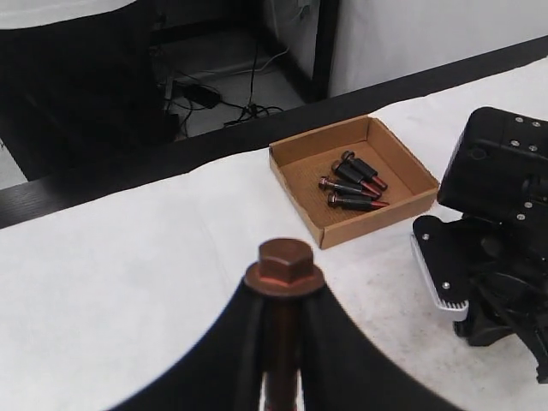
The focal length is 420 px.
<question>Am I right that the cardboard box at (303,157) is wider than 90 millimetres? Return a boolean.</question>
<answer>True</answer>
